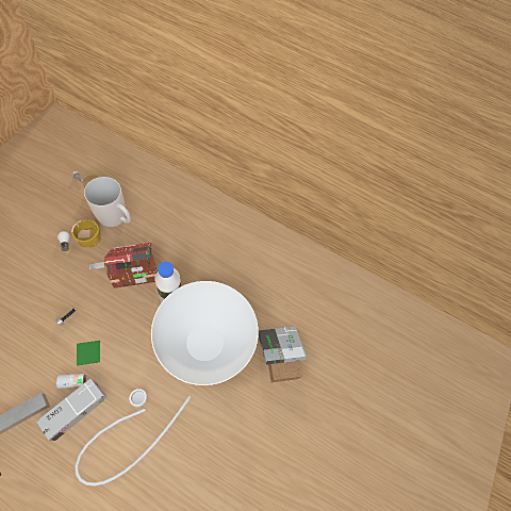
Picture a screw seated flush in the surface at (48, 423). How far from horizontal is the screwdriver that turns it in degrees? 90
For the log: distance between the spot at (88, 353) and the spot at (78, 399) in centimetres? 10.6
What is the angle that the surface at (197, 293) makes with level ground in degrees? 62
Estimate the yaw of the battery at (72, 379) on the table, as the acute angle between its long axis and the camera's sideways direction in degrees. 5
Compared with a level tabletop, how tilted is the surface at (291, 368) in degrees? 0
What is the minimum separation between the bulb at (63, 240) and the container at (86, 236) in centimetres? 1.1
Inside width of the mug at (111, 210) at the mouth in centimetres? 7.9
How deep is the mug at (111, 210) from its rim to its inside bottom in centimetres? 10.0
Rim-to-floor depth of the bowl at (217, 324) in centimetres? 10.0
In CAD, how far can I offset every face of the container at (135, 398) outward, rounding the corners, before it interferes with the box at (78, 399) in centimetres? 4.6
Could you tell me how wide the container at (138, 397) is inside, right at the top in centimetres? 2.8
